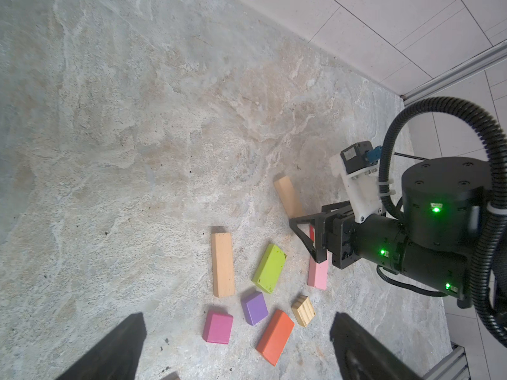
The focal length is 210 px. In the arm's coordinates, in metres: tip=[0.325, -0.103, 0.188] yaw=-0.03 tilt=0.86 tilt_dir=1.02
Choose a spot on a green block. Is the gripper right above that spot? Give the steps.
Green block: pixel (275, 257)
Going straight down, the gripper lands at: (158, 286)
Offset right in the image ≈ 0.160 m
Offset up in the image ≈ 0.029 m
Image right, in the arm's axes = (cos(yaw), sin(yaw)) = (cos(-0.03), sin(-0.03)) = (1.000, -0.030)
Image up, in the arm's axes = (-sin(yaw), cos(yaw)) = (0.030, 1.000)
Move = offset right × image right + offset up × image up = 0.160 × (1.000, -0.030) + 0.029 × (0.030, 1.000) = (0.161, 0.024) m
Goal = tip + move = (0.325, -0.103) + (0.161, 0.024) = (0.486, -0.079) m
Distance to move = √(0.161² + 0.024²) = 0.163 m
Lined up (within 0.02 m)? 0.163 ≥ 0.02, so no
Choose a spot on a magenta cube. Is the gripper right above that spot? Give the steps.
Magenta cube: pixel (218, 323)
Going straight down, the gripper lands at: (158, 286)
Offset right in the image ≈ 0.071 m
Offset up in the image ≈ -0.043 m
Image right, in the arm's axes = (cos(yaw), sin(yaw)) = (cos(-0.03), sin(-0.03)) = (1.000, -0.030)
Image up, in the arm's axes = (-sin(yaw), cos(yaw)) = (0.030, 1.000)
Move = offset right × image right + offset up × image up = 0.071 × (1.000, -0.030) + (-0.043) × (0.030, 1.000) = (0.070, -0.045) m
Goal = tip + move = (0.325, -0.103) + (0.070, -0.045) = (0.395, -0.148) m
Distance to move = √(0.070² + (-0.045)²) = 0.083 m
Lined up (within 0.02 m)? 0.083 ≥ 0.02, so no
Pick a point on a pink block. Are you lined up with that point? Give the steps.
Pink block: pixel (317, 269)
Going straight down, the gripper lands at: (158, 286)
Offset right in the image ≈ 0.252 m
Offset up in the image ≈ 0.011 m
Image right, in the arm's axes = (cos(yaw), sin(yaw)) = (cos(-0.03), sin(-0.03)) = (1.000, -0.030)
Image up, in the arm's axes = (-sin(yaw), cos(yaw)) = (0.030, 1.000)
Move = offset right × image right + offset up × image up = 0.252 × (1.000, -0.030) + 0.011 × (0.030, 1.000) = (0.252, 0.003) m
Goal = tip + move = (0.325, -0.103) + (0.252, 0.003) = (0.577, -0.100) m
Distance to move = √(0.252² + 0.003²) = 0.252 m
Lined up (within 0.02 m)? 0.252 ≥ 0.02, so no
